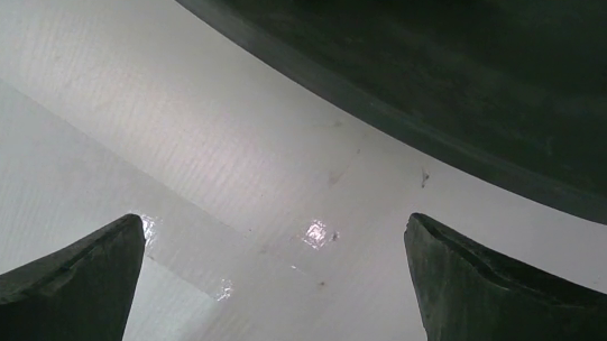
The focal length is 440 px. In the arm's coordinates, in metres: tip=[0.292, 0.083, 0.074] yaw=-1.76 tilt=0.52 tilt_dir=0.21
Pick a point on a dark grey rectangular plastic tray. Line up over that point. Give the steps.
Dark grey rectangular plastic tray: at (511, 88)
Where the gripper would land: (302, 154)
Gap right in the picture ≈ 0.081 m
Gap up in the picture ≈ 0.037 m
Picture right, in the arm's axes = (cos(yaw), sin(yaw)) = (cos(-1.76), sin(-1.76)) = (-0.188, -0.982)
Picture up, in the arm's axes = (-sin(yaw), cos(yaw)) = (0.982, -0.188)
Move = gap right × picture right + gap up × picture up = 0.081 × (-0.188, -0.982) + 0.037 × (0.982, -0.188) = (0.021, -0.086) m
Target = tip + move = (0.292, 0.083) + (0.021, -0.086) = (0.313, -0.003) m
Distance to move = √(0.021² + (-0.086)²) = 0.089 m
Already lined up (within 0.02 m)? 0.089 ≥ 0.02, so no
